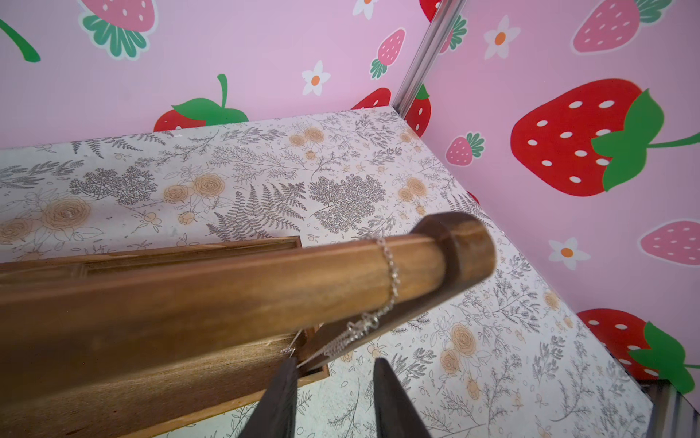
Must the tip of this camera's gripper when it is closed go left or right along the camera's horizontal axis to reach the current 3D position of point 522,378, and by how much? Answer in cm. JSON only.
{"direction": "right", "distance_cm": 24.8}

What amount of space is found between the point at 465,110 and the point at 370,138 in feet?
0.728

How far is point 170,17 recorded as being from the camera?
0.295m

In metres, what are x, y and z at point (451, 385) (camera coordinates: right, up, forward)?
(0.136, -0.182, 0.301)

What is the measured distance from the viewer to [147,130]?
1.212 ft

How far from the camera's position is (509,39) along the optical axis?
17.27 inches

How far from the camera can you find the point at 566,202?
1.463 feet

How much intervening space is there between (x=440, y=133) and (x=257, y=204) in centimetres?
47.3

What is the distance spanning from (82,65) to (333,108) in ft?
1.275

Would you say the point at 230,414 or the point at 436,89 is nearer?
the point at 230,414

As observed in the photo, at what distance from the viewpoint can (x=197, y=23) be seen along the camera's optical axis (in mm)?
313

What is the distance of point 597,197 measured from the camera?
0.412m

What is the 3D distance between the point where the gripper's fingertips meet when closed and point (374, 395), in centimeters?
1.5

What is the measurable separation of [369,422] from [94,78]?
492 millimetres

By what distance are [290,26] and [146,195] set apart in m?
0.308

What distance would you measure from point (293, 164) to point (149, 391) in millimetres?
315

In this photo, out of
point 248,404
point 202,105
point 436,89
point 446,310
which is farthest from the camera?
point 436,89

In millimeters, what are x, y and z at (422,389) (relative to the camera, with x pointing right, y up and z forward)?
(95, -179, 288)

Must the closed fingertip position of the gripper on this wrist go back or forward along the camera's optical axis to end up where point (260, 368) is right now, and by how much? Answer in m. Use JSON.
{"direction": "forward", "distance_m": 0.156}

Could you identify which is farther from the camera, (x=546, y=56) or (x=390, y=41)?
(x=390, y=41)

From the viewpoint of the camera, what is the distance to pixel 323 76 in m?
0.469

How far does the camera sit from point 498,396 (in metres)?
0.312

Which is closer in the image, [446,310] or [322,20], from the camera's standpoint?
[446,310]

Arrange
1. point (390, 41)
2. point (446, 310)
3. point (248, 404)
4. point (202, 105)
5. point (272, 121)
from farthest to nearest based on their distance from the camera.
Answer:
1. point (390, 41)
2. point (272, 121)
3. point (202, 105)
4. point (446, 310)
5. point (248, 404)

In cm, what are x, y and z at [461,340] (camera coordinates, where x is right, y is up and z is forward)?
(16.4, -14.5, 33.5)

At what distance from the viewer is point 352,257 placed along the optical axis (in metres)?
0.060

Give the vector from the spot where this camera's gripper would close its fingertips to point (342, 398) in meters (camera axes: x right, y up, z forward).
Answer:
(0.001, -0.120, 0.165)
